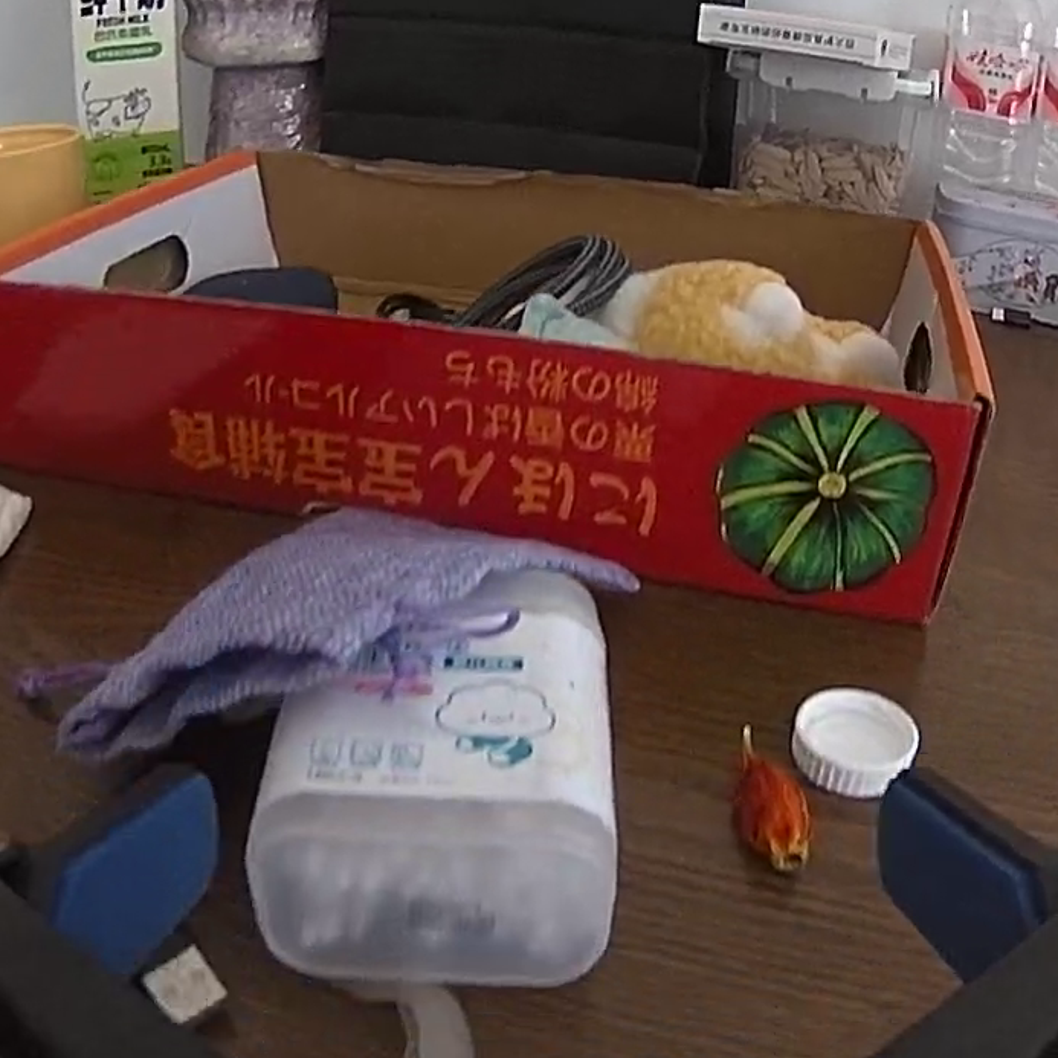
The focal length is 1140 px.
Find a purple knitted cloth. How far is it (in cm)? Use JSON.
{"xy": [290, 620], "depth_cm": 20.5}
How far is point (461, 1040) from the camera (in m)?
0.19
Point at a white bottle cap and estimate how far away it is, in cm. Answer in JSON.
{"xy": [851, 744], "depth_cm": 25.8}
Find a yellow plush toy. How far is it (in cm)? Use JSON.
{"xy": [715, 310], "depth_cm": 34.5}
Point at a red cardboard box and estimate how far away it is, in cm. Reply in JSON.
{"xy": [698, 475], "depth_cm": 31.0}
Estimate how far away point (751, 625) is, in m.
0.32
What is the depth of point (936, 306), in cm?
38.9
